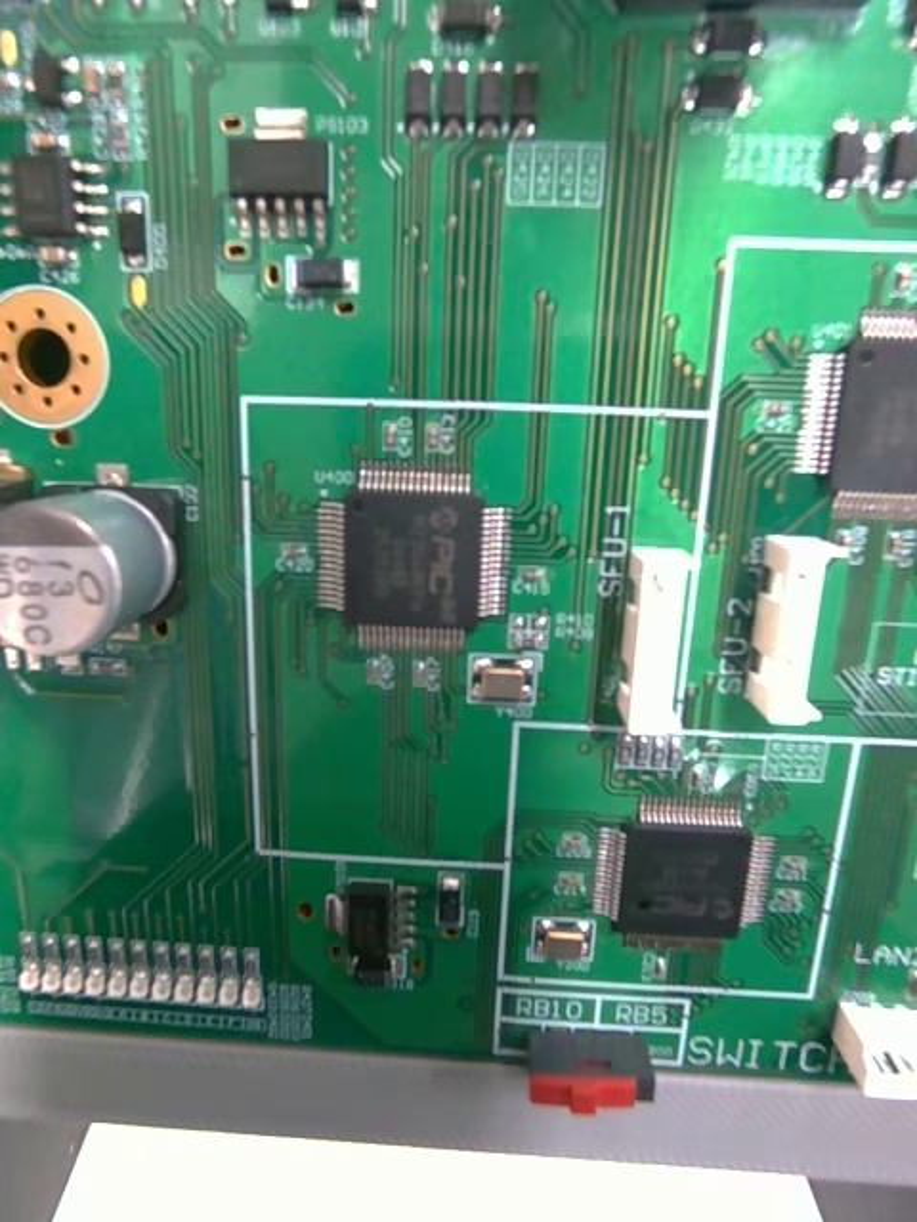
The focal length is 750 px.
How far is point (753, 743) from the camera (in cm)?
5.7
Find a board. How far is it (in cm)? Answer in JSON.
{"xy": [425, 510], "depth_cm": 5.4}
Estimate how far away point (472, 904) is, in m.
0.062
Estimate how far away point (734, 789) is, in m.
0.058
